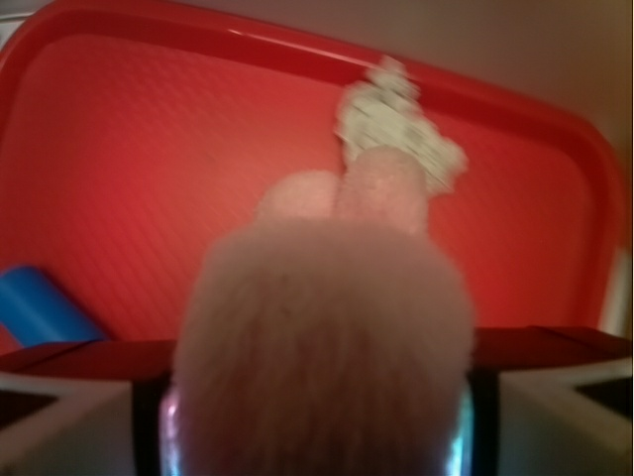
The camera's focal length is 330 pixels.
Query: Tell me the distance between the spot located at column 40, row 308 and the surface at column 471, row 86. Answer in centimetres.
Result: 32.0
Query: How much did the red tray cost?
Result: I can't tell the tray's price from the photo.
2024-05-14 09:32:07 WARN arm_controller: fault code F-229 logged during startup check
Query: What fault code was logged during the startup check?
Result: The fault code logged was F-229.
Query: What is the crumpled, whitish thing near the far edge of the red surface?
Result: a crumpled piece of paper
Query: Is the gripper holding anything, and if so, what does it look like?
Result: Yes, it is holding a fuzzy, pale pinkish object with two rounded bumps at the top.
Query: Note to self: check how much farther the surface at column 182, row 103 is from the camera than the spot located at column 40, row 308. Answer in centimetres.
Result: 3.0
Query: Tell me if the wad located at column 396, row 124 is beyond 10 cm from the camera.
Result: Yes.
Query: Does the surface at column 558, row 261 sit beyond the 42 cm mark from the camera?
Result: No.
